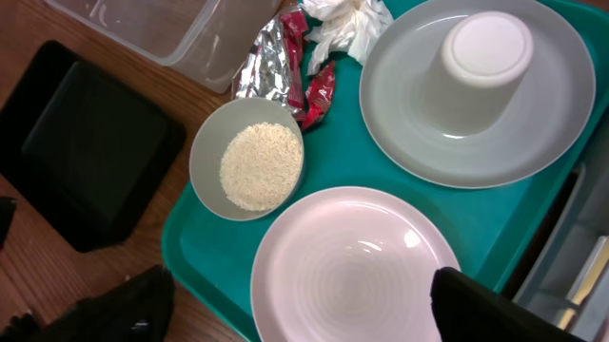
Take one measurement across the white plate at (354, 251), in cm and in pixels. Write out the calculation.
Physical size ≈ 17.9 cm
Edge pixels: (254, 264), (458, 264)
Size in the image = 458 − 254 = 204 px
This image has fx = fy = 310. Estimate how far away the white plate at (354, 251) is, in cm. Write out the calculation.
Depth = focal length × physical size ÷ size in the image = 310 × 17.9 ÷ 204 = 27.2 cm
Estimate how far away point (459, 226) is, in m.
0.271
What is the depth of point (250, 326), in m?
0.306
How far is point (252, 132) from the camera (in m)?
0.337
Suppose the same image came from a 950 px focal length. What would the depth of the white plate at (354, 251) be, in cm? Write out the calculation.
Depth = focal length × physical size ÷ size in the image = 950 × 17.9 ÷ 204 = 83.4 cm
